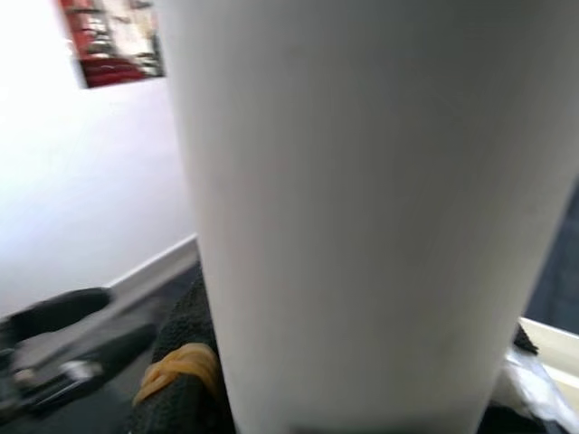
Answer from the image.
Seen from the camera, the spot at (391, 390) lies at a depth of 6.0 cm.
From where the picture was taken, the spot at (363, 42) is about 4.5 cm away.
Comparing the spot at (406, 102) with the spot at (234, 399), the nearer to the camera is the spot at (406, 102).
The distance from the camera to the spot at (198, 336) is 7.3 cm.
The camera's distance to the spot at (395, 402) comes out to 6.1 cm.
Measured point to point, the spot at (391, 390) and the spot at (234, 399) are 2.9 cm apart.
